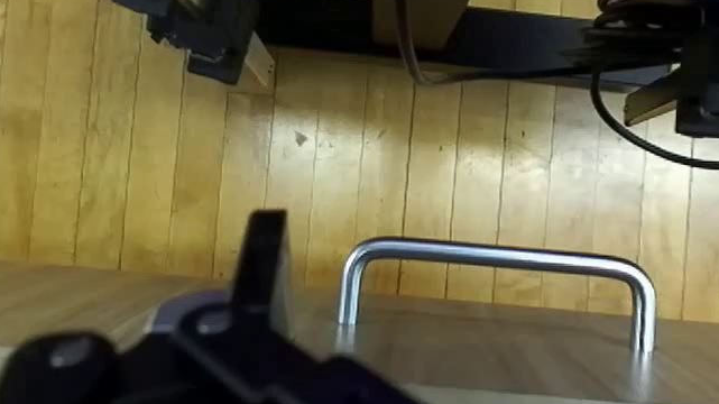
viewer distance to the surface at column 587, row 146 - 101.2 centimeters
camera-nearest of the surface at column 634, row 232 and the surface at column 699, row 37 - the surface at column 699, row 37
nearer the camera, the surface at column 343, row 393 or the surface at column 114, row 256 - the surface at column 343, row 393
